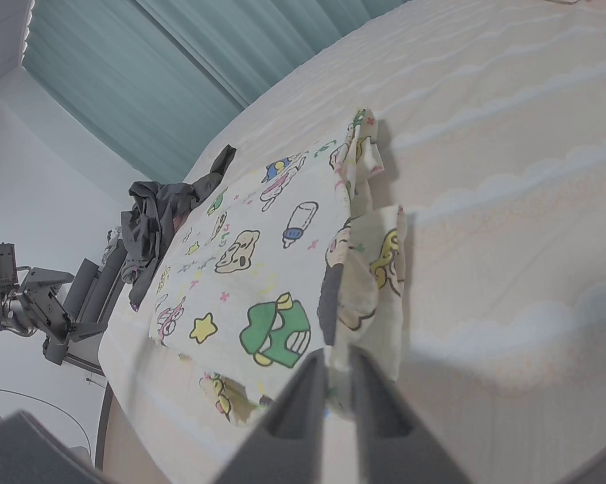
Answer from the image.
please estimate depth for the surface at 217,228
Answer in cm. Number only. 24.2
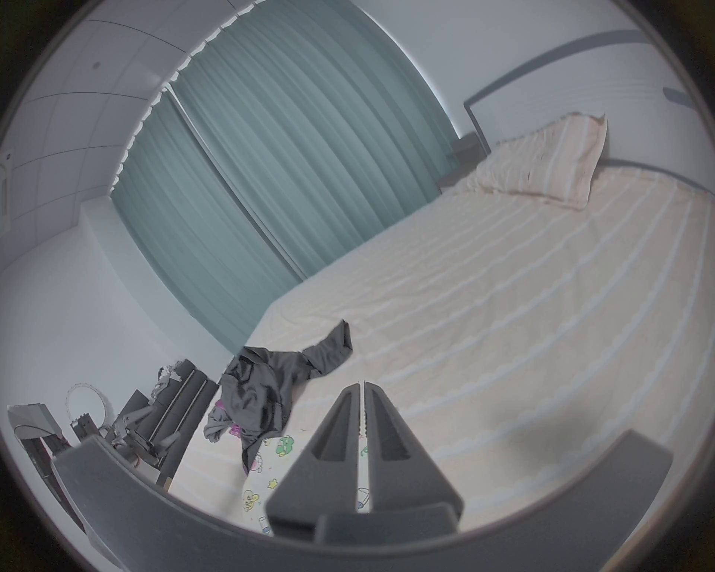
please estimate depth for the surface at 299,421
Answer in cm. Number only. 37.4
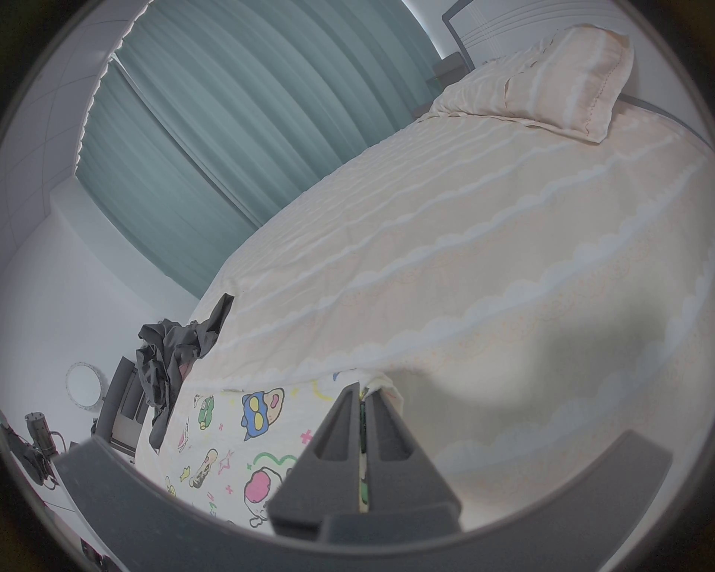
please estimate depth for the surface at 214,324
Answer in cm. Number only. 37.3
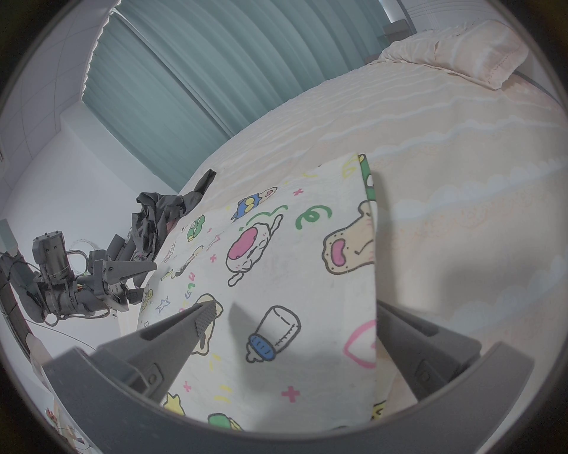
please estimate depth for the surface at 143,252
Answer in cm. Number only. 43.6
